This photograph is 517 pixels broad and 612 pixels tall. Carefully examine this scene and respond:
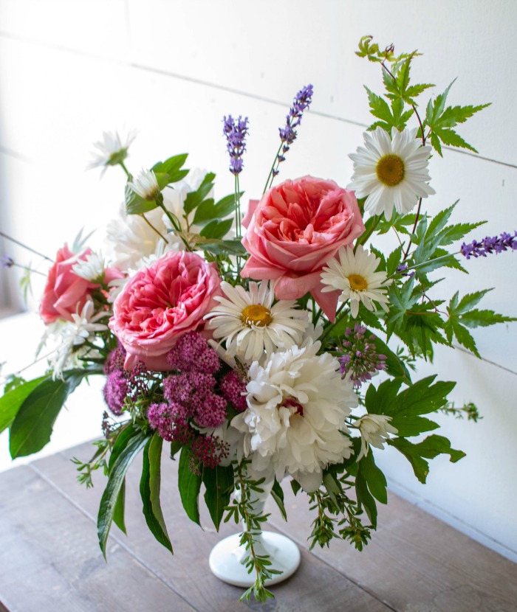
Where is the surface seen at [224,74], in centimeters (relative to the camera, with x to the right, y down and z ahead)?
(-5, -36, 121)

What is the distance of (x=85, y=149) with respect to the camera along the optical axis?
63.1 inches

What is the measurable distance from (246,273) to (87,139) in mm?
1015

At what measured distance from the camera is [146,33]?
1353 millimetres

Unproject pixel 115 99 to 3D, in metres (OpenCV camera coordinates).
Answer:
(-0.27, -0.40, 1.48)

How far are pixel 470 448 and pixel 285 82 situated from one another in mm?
563

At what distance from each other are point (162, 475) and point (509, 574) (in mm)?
484

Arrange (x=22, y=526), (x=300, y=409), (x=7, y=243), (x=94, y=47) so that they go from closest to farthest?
(x=300, y=409), (x=22, y=526), (x=94, y=47), (x=7, y=243)

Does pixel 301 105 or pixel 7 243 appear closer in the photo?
pixel 301 105

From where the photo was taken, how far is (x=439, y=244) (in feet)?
2.23

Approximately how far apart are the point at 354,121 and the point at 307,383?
1.54 ft

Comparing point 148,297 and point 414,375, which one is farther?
point 414,375

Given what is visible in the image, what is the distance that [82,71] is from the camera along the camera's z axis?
1551 millimetres

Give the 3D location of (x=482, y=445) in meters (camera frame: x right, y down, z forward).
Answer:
(0.28, 0.17, 0.96)

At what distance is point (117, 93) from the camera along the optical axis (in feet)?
4.81

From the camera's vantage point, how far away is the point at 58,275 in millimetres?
868

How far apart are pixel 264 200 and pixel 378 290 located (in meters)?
0.13

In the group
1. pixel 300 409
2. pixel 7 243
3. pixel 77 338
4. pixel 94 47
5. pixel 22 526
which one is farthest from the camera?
pixel 7 243

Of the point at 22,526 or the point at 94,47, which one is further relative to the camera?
the point at 94,47

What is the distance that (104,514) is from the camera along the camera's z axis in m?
0.76

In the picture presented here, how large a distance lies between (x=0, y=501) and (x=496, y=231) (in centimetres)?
73

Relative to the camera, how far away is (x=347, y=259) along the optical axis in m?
0.67

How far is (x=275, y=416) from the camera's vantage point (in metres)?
0.65
